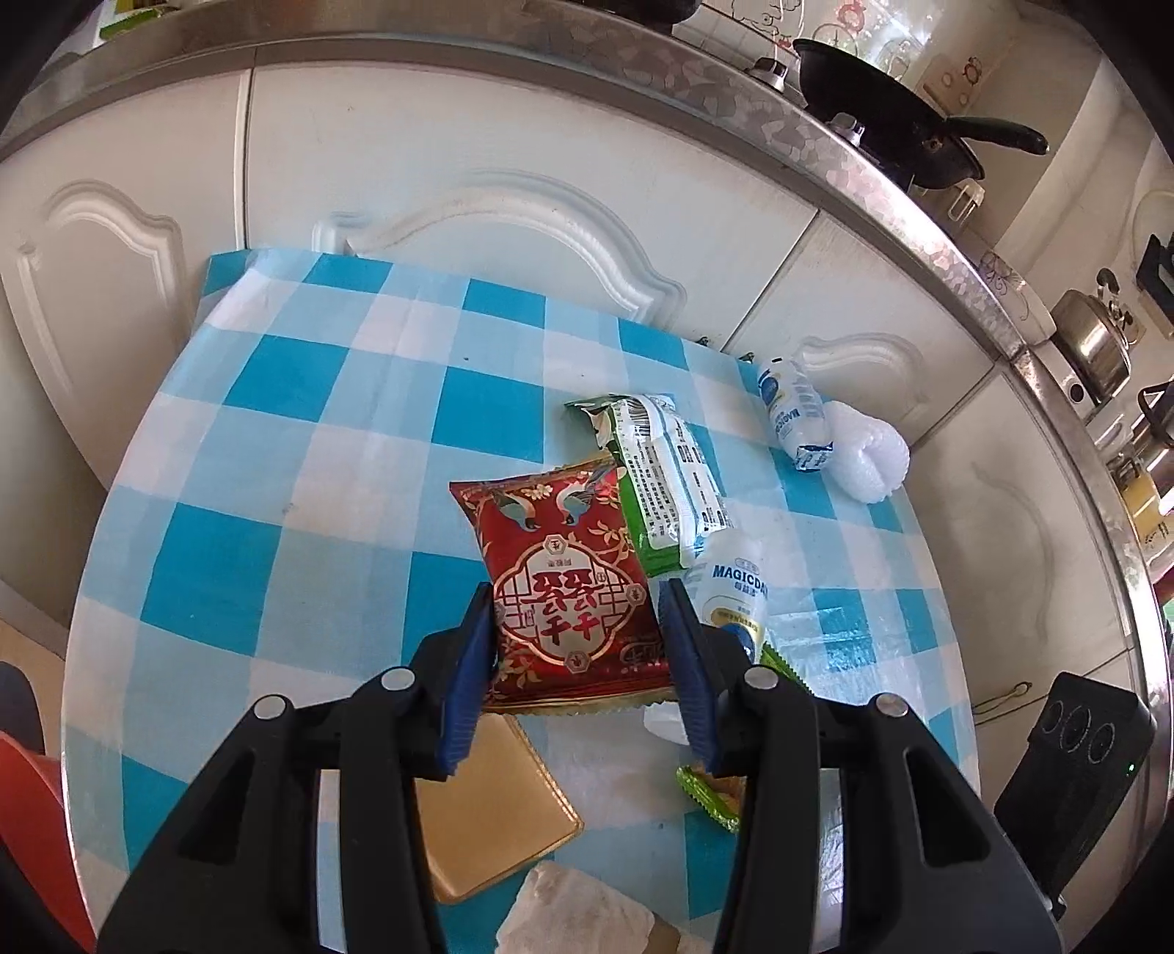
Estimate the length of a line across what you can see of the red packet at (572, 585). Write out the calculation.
True size ~ 3.9 cm
Opposite edges: (494, 599), (643, 574)
Size in the image = sqrt((643 - 494)**2 + (599 - 574)**2) = 151 px
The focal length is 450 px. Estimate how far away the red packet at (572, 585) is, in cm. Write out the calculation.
Depth = focal length * true size / size in the image = 450 * 3.9 / 151 = 11.6 cm
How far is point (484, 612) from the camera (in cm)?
10.5
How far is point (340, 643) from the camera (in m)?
0.140
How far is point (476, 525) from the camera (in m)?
0.125
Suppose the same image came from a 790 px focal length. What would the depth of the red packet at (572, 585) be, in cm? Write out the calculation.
Depth = focal length * true size / size in the image = 790 * 3.9 / 151 = 20.4 cm
